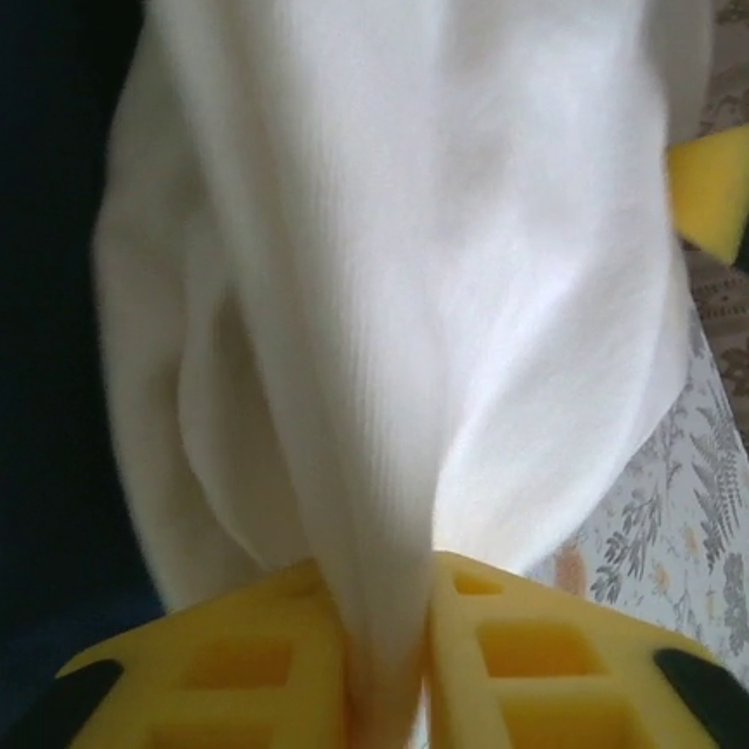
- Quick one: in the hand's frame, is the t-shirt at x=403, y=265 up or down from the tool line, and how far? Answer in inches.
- Up: 1.7 inches.
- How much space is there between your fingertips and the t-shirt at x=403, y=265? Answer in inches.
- 1.7 inches.
